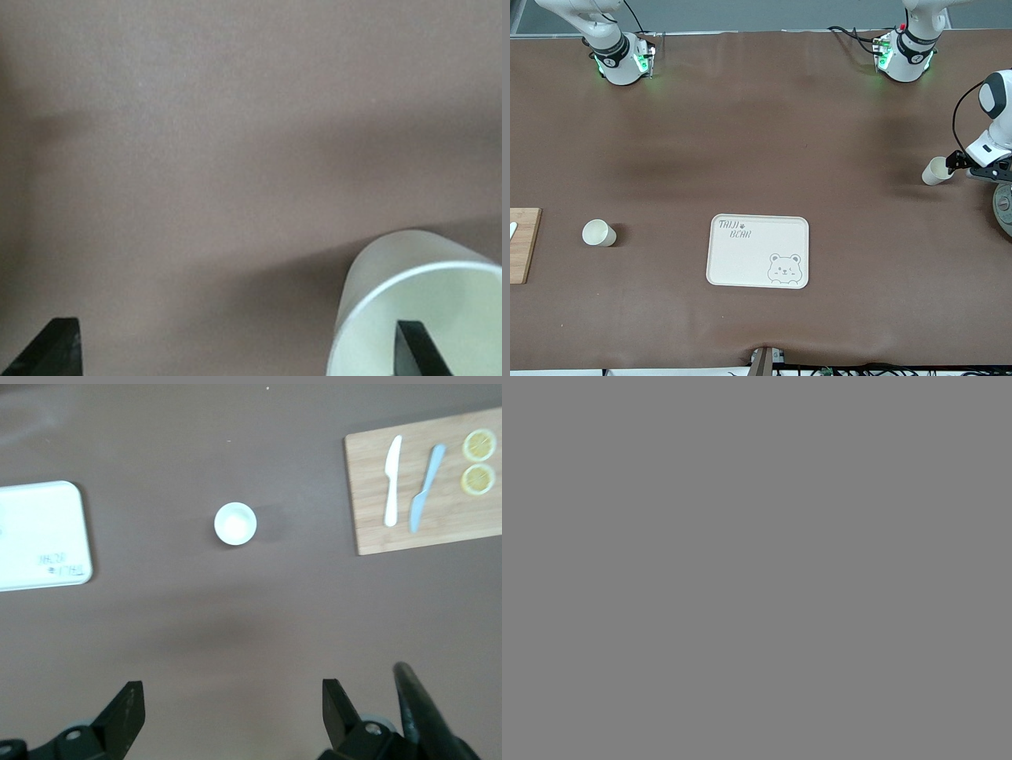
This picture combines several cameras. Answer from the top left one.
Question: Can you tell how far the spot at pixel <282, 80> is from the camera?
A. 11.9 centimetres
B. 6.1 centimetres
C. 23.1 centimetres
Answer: C.

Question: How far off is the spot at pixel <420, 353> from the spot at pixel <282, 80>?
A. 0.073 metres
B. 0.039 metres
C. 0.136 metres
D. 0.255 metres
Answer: C.

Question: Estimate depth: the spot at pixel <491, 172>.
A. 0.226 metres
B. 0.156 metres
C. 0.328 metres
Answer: A.

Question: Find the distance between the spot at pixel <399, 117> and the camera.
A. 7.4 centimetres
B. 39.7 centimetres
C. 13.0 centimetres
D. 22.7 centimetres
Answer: D.

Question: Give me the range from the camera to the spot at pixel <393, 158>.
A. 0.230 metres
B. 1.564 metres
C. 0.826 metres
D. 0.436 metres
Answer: A.

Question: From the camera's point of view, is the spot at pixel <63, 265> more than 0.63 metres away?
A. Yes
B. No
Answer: B.

